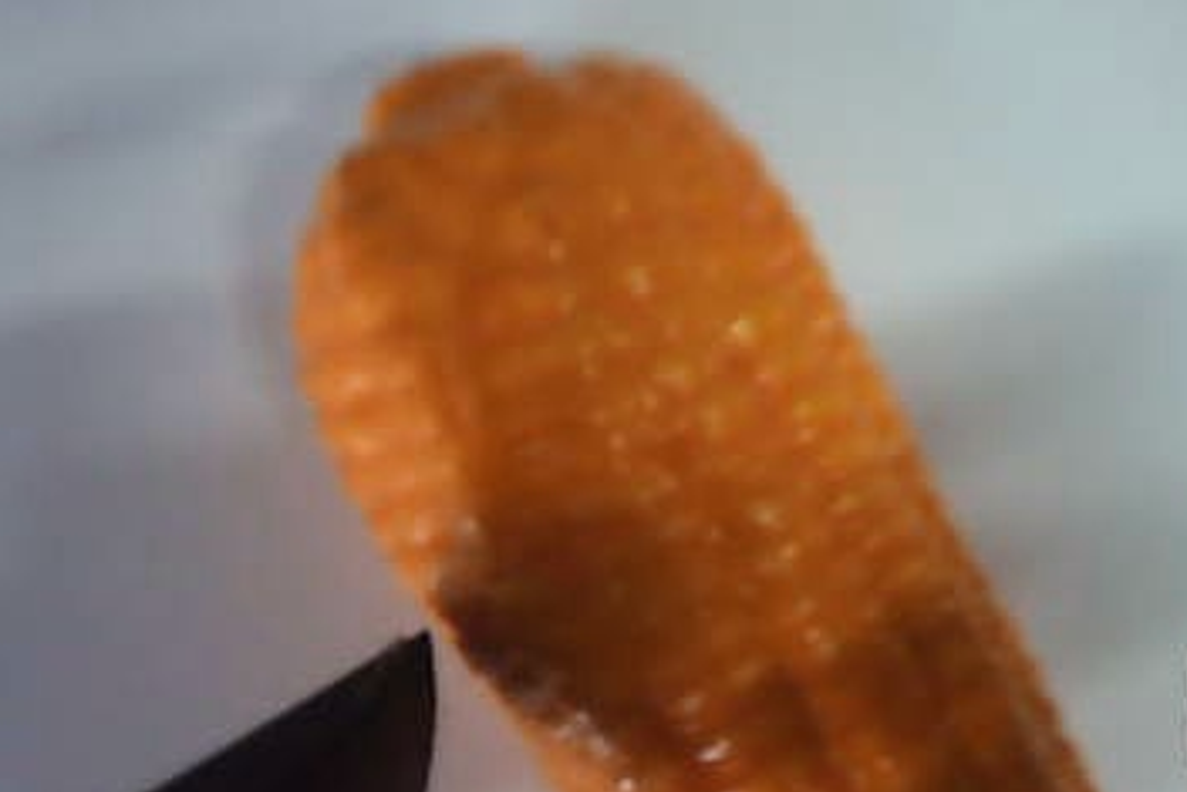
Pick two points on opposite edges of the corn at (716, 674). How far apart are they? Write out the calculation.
True size ≈ 4.6 cm
Opposite edges: (537, 769), (966, 542)
Apparent size = sqrt((966 - 537)^2 + (769 - 542)^2) = 485 px
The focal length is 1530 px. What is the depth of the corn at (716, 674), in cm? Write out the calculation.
Depth = focal length * true size / apparent size = 1530 * 4.6 / 485 = 14.5 cm
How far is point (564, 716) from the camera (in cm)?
13.3
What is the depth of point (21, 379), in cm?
16.7
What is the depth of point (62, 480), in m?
0.166
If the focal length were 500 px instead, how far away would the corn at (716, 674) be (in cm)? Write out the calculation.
Depth = focal length * true size / apparent size = 500 * 4.6 / 485 = 4.7 cm
